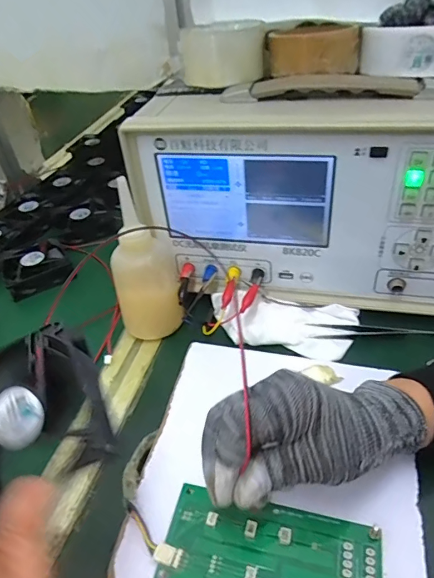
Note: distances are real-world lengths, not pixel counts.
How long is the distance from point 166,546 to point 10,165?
610 mm

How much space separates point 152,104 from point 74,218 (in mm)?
241

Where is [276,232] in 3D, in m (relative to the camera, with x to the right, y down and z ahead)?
(0.056, -0.054, 0.412)

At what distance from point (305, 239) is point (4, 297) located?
0.361m

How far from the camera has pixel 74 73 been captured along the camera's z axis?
0.572m

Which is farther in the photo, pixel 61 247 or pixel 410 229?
pixel 61 247

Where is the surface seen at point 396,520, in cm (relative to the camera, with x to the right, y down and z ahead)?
(11.8, 15.2, 28.6)

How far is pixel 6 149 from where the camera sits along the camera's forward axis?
0.673m

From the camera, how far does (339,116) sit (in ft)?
1.129

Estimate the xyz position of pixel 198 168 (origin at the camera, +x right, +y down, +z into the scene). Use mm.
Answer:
(-17, -108, 390)

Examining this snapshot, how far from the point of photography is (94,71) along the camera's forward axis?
0.564m

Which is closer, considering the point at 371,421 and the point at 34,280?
the point at 371,421

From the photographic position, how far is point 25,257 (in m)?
0.543

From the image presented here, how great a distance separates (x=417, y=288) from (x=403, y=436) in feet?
0.576

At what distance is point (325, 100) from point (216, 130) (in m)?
0.099

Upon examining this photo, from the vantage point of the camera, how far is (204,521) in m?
0.291

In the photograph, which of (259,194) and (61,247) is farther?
(61,247)

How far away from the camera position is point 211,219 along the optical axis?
42.1cm

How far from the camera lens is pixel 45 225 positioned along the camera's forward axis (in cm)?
62.8

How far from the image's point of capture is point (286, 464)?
261mm

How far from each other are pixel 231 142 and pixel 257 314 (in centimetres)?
16.7

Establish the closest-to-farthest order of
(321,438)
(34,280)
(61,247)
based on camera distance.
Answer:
(321,438)
(34,280)
(61,247)

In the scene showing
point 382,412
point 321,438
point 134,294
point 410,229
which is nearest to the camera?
point 321,438
